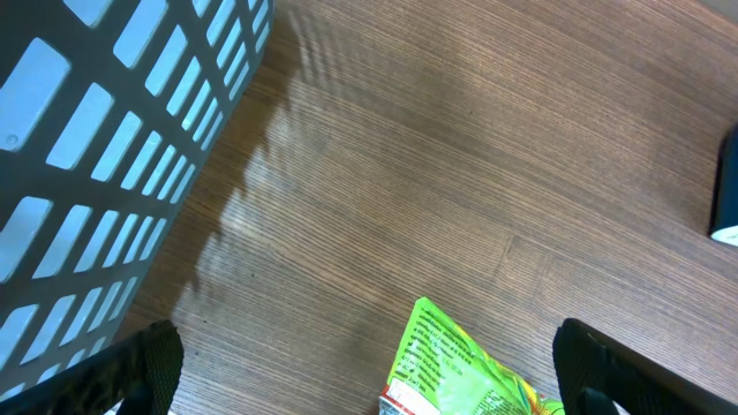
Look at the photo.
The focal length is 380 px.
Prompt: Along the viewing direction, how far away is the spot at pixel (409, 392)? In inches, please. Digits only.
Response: 9

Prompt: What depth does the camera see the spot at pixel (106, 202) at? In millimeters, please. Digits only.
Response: 144

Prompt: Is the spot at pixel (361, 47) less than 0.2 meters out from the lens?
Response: No

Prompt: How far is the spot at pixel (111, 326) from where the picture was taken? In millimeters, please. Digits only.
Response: 212

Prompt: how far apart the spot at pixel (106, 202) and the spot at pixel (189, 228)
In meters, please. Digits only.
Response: 0.13

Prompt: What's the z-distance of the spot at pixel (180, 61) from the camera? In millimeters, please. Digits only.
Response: 151

